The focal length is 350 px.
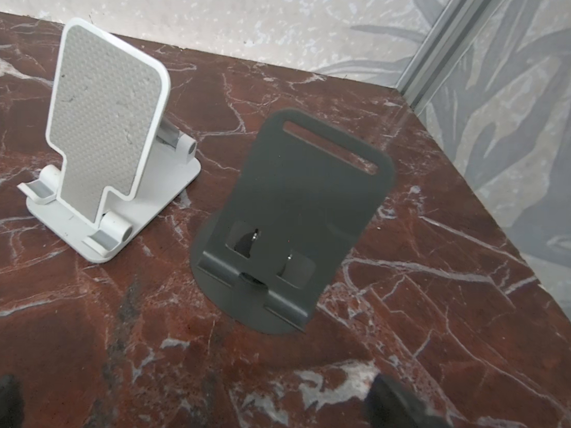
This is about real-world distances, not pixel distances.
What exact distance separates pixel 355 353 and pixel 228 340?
0.073 meters

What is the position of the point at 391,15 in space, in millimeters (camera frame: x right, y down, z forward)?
(120, -224, 455)

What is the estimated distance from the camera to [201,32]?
1.324 feet

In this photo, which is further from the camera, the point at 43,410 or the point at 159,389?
the point at 159,389

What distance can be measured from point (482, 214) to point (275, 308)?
250mm

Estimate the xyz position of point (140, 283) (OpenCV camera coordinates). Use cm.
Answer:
(-8.1, 3.7, 18.3)

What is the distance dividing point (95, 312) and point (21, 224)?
69 millimetres

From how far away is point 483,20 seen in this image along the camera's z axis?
1.476 ft

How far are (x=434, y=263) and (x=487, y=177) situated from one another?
7.72 inches

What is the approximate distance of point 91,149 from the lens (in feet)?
0.531

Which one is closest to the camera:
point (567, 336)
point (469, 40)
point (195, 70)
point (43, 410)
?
point (43, 410)

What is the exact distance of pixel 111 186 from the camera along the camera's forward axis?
166mm

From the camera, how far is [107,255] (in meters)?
0.170

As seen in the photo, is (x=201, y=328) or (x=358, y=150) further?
(x=201, y=328)

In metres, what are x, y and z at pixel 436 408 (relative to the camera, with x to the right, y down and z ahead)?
(0.073, 0.094, 0.216)

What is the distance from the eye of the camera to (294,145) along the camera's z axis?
0.156m

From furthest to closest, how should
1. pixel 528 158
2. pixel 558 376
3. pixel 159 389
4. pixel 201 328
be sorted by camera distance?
pixel 528 158 → pixel 558 376 → pixel 201 328 → pixel 159 389

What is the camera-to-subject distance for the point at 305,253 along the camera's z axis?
0.565ft

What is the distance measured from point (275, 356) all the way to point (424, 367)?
3.47 inches

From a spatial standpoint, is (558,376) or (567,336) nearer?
(558,376)

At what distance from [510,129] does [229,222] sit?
0.363 meters

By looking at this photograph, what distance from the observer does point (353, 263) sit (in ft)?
0.851

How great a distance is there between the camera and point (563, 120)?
38.3 centimetres
